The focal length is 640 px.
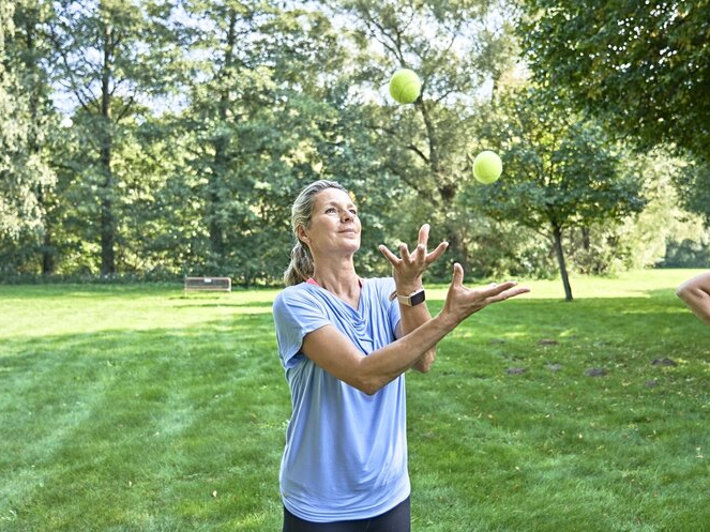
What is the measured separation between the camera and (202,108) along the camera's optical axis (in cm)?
2819

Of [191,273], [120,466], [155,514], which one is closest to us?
[155,514]

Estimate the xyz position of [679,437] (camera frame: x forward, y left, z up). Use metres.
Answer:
(5.86, -2.98, -1.57)

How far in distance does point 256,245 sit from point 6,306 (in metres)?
12.4

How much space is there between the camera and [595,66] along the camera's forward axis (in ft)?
27.5

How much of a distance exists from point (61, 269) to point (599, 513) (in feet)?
111

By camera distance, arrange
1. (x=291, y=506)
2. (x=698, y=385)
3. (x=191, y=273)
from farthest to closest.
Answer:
(x=191, y=273), (x=698, y=385), (x=291, y=506)

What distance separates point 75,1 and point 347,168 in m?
13.8

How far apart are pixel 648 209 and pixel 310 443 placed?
3464 cm

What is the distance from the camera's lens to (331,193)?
7.25ft

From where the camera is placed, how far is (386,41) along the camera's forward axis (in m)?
29.0

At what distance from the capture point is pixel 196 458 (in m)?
5.47

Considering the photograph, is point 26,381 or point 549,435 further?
point 26,381

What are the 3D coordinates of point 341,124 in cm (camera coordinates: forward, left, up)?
(2890, 63, 642)

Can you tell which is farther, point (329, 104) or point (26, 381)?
point (329, 104)

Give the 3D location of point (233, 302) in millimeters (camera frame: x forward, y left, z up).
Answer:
(19047, 3627, -1090)

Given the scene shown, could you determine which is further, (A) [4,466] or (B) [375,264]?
(B) [375,264]

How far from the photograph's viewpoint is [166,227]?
29759 mm

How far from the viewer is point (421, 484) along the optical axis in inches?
191

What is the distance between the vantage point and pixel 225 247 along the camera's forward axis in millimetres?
28959

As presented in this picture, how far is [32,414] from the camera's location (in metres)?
6.93

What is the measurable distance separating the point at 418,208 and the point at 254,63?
10.00m

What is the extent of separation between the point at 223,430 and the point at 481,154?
3.58m
